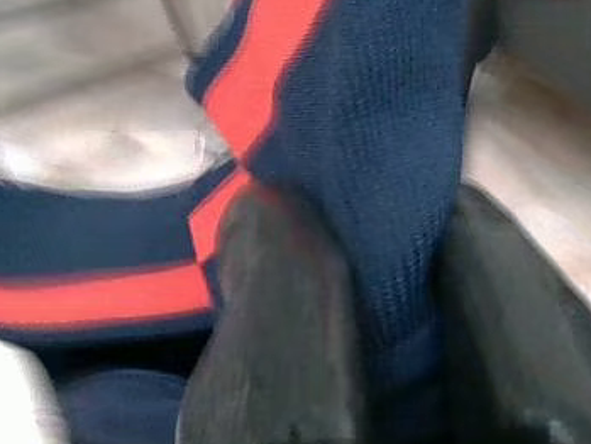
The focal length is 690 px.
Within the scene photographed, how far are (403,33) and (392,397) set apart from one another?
3.9cm

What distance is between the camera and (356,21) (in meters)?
0.073

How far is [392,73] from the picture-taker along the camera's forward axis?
0.242 feet

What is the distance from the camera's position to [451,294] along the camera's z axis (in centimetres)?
6.7

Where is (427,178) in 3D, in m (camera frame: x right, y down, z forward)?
(0.014, -0.005, 0.074)

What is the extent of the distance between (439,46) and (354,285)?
0.029 meters

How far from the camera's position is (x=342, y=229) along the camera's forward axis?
0.073m

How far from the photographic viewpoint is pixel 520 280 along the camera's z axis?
2.54 inches

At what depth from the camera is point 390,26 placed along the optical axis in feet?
0.241

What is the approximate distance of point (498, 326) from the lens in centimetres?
6.2

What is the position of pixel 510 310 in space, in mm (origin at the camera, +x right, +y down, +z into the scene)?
(20, 8, 62)

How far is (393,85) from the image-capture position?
0.074 meters

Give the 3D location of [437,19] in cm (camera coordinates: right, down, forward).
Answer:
(1.6, -2.3, 7.6)

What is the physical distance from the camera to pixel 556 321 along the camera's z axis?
62mm
